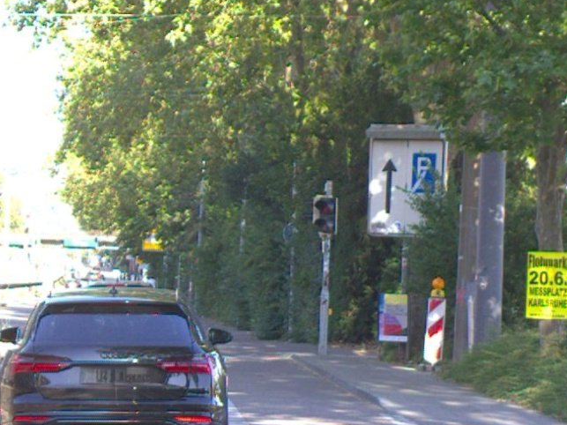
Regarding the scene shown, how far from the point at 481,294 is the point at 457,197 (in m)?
1.87

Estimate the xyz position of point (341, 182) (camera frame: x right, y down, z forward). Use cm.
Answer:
(134, -70, 6939)

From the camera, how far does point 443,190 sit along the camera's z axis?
5491cm

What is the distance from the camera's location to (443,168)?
54.9 metres

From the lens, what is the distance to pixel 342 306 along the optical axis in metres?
69.9

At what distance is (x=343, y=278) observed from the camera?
2743 inches

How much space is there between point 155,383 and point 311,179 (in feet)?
159

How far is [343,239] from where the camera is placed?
69.7 meters

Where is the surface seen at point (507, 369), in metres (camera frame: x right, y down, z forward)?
(3.19, 2.22, 43.23)

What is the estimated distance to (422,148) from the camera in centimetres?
5518

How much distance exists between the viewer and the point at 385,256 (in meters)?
66.5

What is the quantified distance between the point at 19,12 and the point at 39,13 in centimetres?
40

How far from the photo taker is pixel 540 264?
169 ft

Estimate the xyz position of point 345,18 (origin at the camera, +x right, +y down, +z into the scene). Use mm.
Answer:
(1260, -3915, 61782)

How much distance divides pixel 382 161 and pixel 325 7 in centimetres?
440

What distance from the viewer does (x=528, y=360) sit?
42.6 metres
